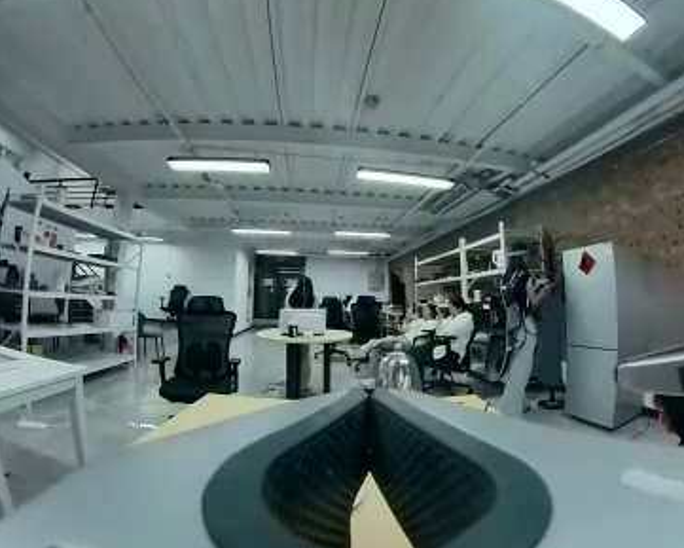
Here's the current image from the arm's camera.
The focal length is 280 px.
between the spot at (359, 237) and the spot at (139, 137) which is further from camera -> the spot at (359, 237)
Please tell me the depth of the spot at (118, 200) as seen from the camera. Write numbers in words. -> three hundred seventy-six centimetres
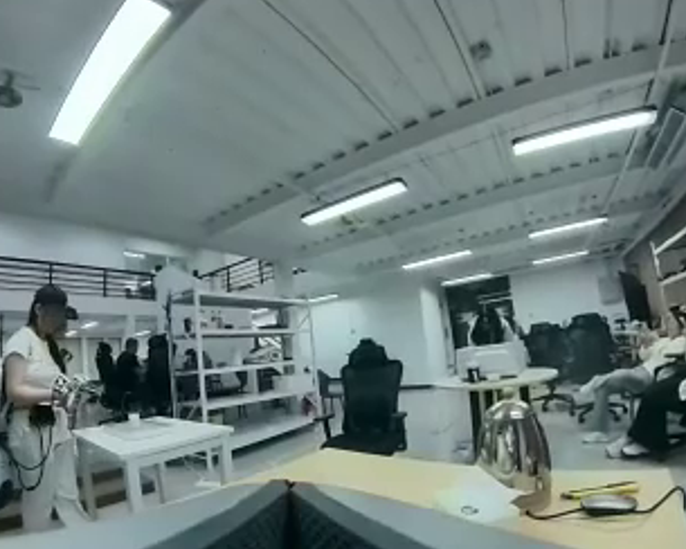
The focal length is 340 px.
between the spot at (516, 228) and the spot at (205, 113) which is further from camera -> the spot at (516, 228)
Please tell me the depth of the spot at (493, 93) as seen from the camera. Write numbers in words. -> two hundred forty-nine centimetres
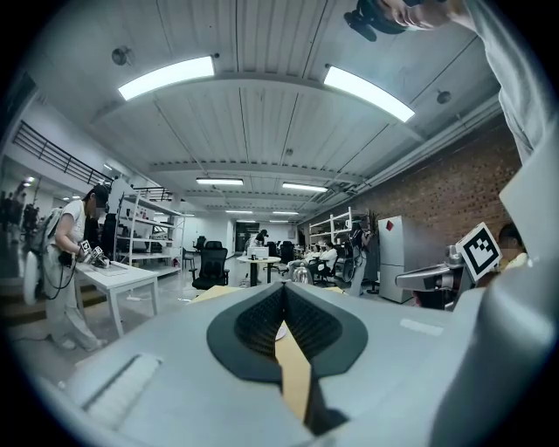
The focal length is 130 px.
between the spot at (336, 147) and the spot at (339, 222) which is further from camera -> the spot at (339, 222)
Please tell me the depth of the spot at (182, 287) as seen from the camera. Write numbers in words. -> two hundred forty-three centimetres
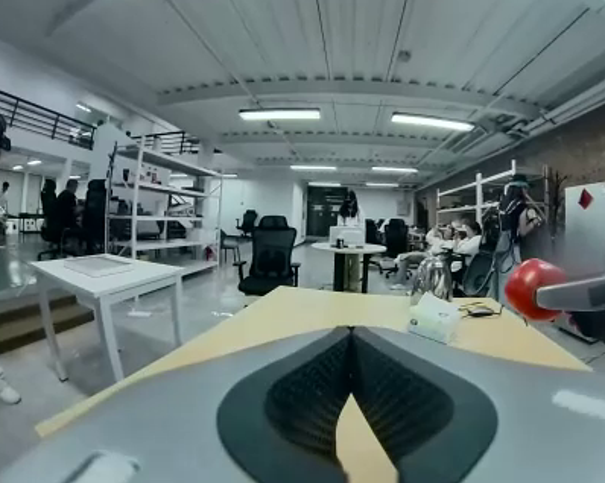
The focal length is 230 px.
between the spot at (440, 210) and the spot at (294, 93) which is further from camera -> the spot at (440, 210)
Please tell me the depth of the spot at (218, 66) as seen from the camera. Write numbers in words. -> two hundred thirty-two centimetres
